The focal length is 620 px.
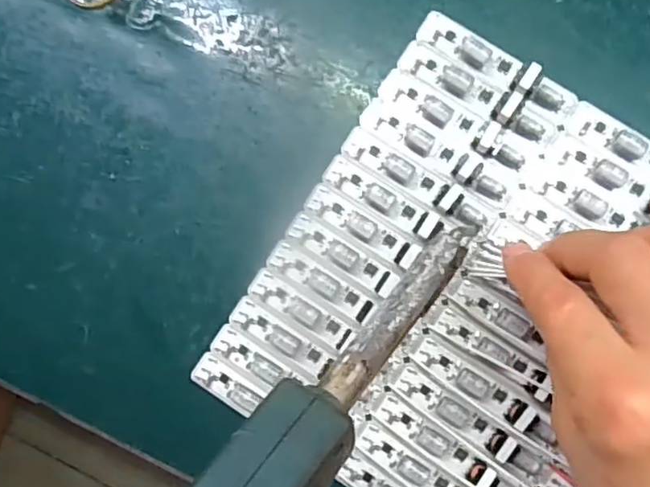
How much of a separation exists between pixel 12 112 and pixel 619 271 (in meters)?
0.269

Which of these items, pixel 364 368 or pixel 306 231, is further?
pixel 306 231

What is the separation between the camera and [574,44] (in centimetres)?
27.1

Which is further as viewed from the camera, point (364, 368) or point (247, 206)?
point (247, 206)

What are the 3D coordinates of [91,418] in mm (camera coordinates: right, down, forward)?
(-106, 80, 278)

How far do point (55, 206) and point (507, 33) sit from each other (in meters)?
0.219

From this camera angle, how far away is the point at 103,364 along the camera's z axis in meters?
0.278

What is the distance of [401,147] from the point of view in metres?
0.272

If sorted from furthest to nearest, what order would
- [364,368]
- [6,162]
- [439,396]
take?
[6,162] → [439,396] → [364,368]

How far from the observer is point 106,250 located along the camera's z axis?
0.285 metres

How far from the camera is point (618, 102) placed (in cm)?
26.6

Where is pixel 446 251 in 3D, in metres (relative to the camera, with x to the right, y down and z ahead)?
(0.045, 0.003, 0.228)

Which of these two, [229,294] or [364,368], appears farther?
[229,294]

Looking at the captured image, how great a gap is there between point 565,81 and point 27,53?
0.803 ft

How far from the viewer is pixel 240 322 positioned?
274 mm

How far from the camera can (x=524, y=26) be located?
274mm

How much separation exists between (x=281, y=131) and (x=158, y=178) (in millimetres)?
61

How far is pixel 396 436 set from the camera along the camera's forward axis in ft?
0.863

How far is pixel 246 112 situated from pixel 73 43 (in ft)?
0.292

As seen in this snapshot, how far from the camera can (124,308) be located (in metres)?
0.282

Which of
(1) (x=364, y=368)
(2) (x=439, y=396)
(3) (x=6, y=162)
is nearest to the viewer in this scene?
(1) (x=364, y=368)

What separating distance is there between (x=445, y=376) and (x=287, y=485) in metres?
0.116

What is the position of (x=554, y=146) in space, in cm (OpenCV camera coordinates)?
(9.8, -4.1, 26.5)
